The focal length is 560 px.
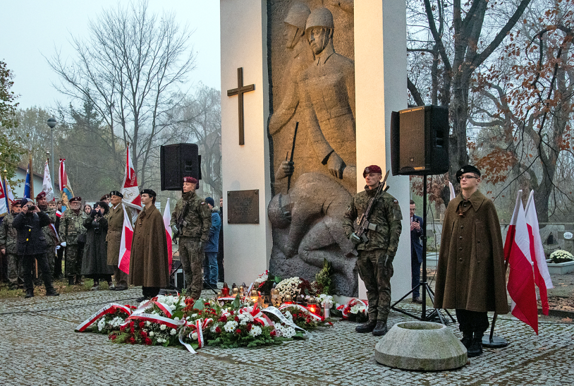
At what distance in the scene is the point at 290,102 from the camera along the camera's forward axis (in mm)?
8836

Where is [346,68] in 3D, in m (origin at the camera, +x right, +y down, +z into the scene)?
(0.86, -1.79, 8.01)

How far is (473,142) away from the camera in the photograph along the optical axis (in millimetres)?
16469

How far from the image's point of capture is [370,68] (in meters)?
7.54

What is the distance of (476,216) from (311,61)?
4.19 m

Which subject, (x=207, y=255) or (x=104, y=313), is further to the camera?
(x=207, y=255)

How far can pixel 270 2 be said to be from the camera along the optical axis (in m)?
9.38

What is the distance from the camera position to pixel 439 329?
15.8 feet

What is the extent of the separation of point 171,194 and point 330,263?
3265cm

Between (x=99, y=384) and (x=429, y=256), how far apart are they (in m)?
12.4

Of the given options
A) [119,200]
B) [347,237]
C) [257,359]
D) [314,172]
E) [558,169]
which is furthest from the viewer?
[558,169]

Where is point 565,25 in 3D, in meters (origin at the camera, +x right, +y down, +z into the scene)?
(6.39, -3.84, 12.79)

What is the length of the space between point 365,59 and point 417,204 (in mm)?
26603

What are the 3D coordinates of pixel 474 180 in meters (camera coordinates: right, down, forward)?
(1.80, -0.12, 5.35)

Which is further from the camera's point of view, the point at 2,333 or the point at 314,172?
the point at 314,172

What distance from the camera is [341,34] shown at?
8.16m

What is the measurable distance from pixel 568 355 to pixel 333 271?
3.52m

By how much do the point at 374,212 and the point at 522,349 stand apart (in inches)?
83.2

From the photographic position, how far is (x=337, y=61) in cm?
812

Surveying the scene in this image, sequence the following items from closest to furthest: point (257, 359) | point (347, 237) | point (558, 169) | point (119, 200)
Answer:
point (257, 359)
point (347, 237)
point (119, 200)
point (558, 169)

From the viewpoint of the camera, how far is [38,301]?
31.0 feet

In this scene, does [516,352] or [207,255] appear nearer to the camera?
[516,352]

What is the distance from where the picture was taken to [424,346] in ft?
15.5
